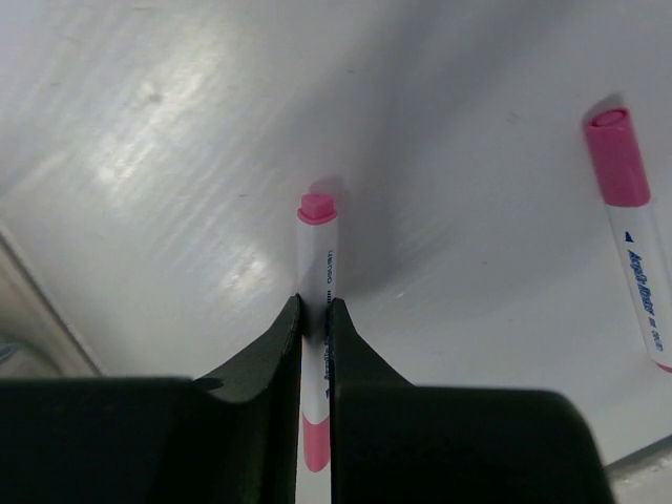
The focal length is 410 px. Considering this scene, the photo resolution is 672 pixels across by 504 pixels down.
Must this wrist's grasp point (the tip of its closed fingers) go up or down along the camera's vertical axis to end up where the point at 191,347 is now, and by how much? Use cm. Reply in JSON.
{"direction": "down", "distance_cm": 1.9}

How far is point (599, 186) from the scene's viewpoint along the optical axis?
0.131 metres

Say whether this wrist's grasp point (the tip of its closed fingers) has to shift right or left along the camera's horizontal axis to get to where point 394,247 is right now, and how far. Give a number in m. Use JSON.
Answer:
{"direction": "right", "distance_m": 0.027}

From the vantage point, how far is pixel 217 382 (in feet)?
0.238

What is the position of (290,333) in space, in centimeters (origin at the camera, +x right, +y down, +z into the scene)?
(-1.1, 2.0, 10.6)

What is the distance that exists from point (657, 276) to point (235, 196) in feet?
0.493

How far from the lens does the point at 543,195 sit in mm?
133

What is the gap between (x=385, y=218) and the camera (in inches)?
5.38

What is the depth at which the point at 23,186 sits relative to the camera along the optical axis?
12.8 centimetres

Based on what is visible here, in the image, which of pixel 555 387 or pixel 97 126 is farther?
pixel 555 387

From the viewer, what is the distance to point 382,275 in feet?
0.487

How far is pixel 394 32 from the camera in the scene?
4.27 inches

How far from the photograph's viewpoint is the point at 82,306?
0.153 m

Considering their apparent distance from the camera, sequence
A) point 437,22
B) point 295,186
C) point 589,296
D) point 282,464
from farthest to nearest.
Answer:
point 589,296, point 295,186, point 437,22, point 282,464

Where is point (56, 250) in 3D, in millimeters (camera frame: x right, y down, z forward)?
(-96, -1, 140)

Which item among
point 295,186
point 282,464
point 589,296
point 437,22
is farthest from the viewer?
point 589,296

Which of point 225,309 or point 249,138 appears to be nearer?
point 249,138

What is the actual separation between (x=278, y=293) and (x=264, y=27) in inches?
3.39

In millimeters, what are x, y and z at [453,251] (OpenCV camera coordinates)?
(41, -1, 144)

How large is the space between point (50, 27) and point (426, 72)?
0.330 feet

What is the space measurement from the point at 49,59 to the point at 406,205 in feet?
0.361

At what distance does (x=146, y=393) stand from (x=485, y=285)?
0.138 meters

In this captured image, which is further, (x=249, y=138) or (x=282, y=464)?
(x=249, y=138)

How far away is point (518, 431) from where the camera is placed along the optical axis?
0.103 feet

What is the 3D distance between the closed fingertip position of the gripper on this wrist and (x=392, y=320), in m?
0.031

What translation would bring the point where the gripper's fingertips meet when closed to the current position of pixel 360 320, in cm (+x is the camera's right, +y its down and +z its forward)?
(1.6, 0.8, 1.0)

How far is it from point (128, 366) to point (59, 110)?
0.102 m
